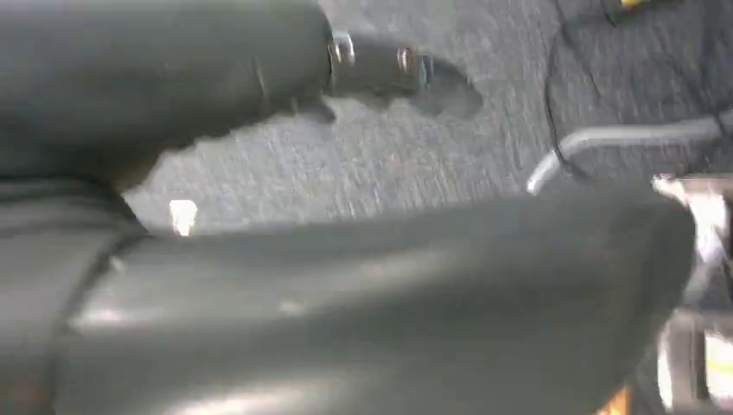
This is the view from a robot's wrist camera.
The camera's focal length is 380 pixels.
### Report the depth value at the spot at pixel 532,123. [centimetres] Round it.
Its depth is about 60 centimetres.

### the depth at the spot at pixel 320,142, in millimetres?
Maybe 817 millimetres.

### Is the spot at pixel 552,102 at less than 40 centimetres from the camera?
No.

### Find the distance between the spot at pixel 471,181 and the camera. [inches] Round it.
25 inches.

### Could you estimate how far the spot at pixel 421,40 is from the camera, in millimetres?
That's 729 millimetres.

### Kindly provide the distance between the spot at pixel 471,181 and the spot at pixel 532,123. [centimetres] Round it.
I'd say 13 centimetres.

